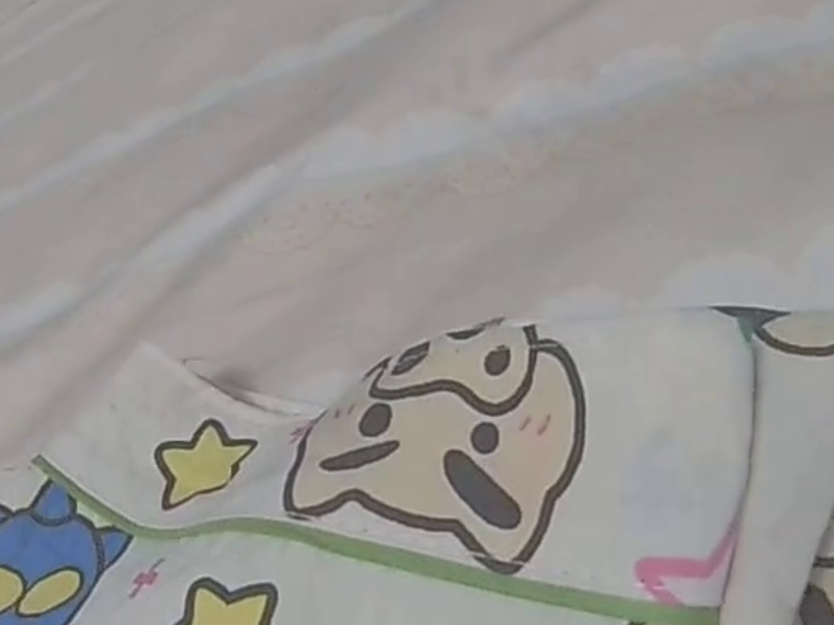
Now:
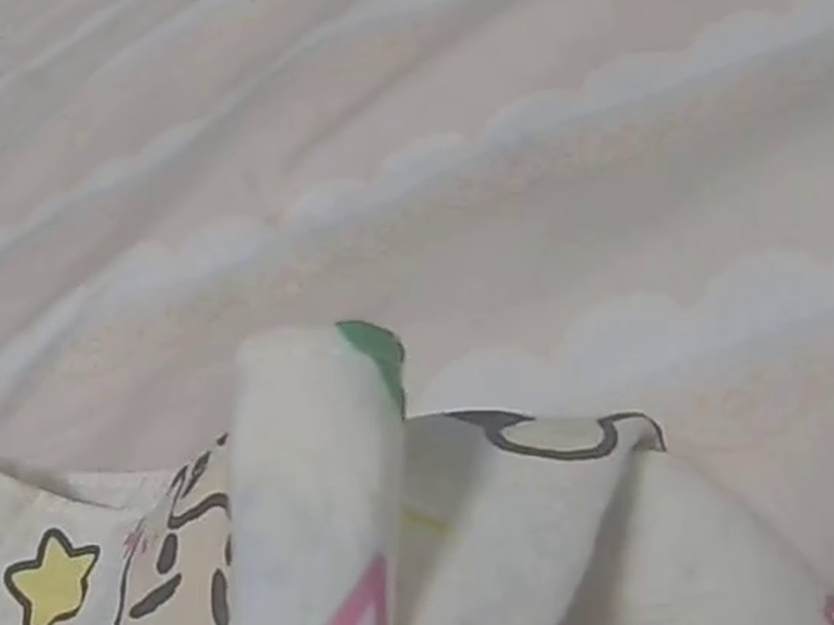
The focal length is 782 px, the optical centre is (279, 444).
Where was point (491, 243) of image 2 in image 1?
[723, 154]
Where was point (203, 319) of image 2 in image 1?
[410, 203]
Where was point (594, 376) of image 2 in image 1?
[833, 286]
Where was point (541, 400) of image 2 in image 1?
[789, 300]
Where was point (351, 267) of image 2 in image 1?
[570, 165]
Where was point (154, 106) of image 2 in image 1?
out of view
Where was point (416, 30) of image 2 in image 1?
out of view
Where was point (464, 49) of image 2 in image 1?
out of view
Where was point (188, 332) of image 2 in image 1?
[393, 215]
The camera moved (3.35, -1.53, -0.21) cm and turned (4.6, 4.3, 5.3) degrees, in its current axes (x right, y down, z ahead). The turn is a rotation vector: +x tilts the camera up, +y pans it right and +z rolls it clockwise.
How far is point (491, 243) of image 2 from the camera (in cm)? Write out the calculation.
Same point in image 1: (723, 154)
Lens distortion: too large to triangulate
Depth by eye ≈ 16.6 cm
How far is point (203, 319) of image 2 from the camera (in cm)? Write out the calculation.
Same point in image 1: (410, 203)
Lens distortion: small
Without the rotation = (410, 203) rotated by (-4.6, -4.3, -5.3) degrees = (329, 264)
Shift in x = 329 - 203 = 126 px
Pixels from centre = 329 - 279 = 50 px
Depth = (focal length × move right - pixels from centre × move ahead) / shift = (782 × 3.35 - 50 × (-0.21)) / 126 = (2619.7 - (-10.5)) / 126 = 2630.2 / 126 = 20.9 cm
